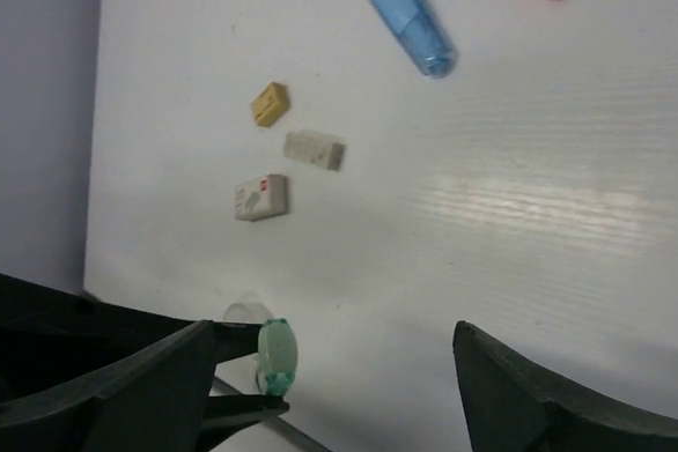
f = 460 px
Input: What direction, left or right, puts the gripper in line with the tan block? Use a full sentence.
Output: The side of the gripper that the tan block is on is the left.
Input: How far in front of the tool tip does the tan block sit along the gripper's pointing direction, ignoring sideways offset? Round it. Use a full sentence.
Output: Counting only the direction the gripper points, the tan block is ahead of the jaw tips by 0.26 m.
